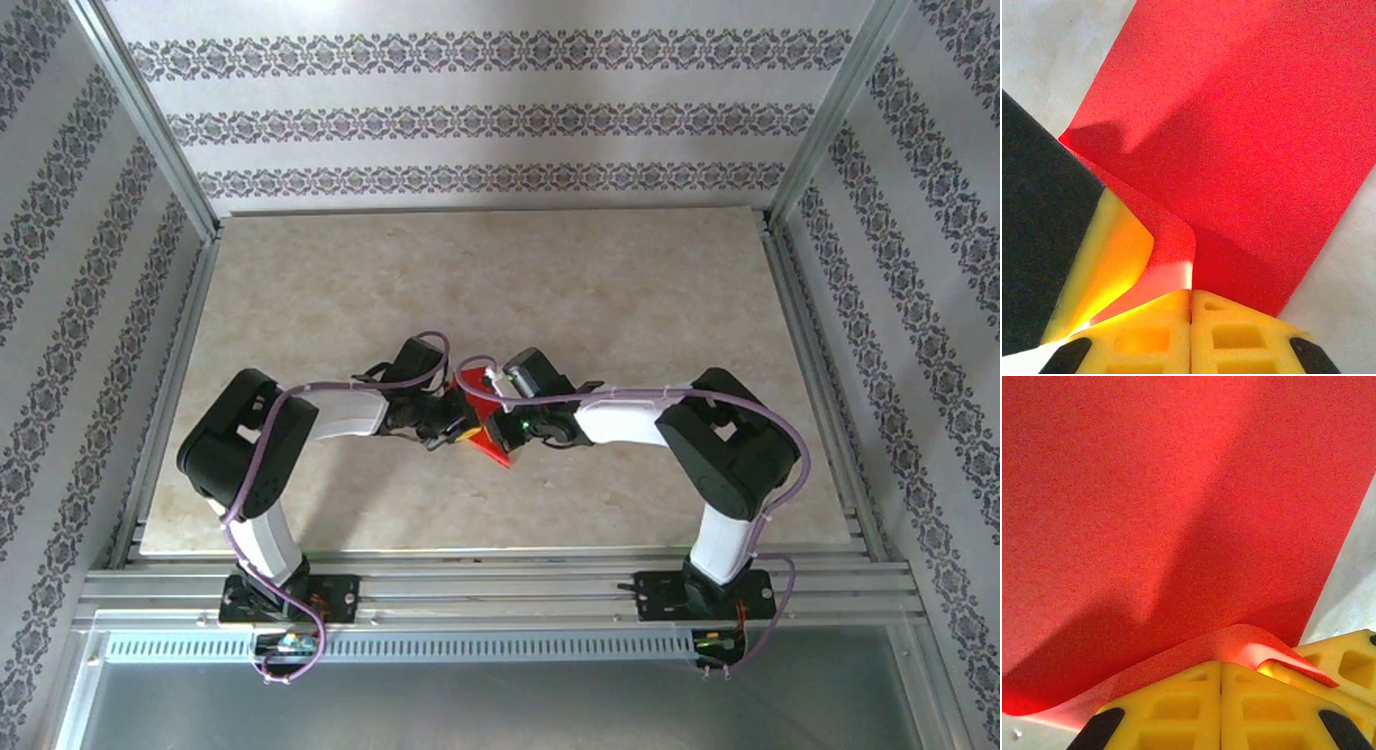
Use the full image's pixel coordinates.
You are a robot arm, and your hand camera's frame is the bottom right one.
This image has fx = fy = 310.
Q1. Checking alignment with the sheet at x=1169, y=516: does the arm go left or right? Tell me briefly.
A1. left

